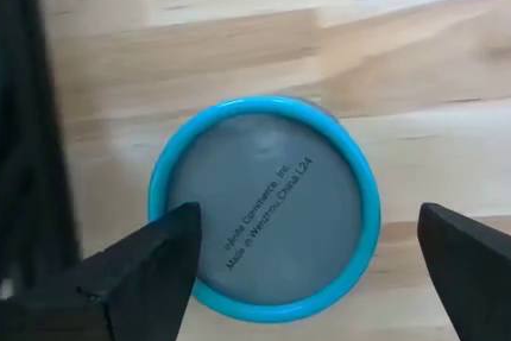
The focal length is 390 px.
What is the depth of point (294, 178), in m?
0.115
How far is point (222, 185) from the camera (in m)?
0.116
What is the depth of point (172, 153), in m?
0.115
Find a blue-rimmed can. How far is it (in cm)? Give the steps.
Pixel: (264, 159)
Edge pixels: (211, 108), (326, 307)
Size in pixels = sqrt((326 - 211)^2 + (307 - 108)^2) = 230 px
Actual size: about 6.9 cm
Distance from the camera = focal length * actual size / size in pixels = 390 * 6.9 / 230 = 11.7 cm
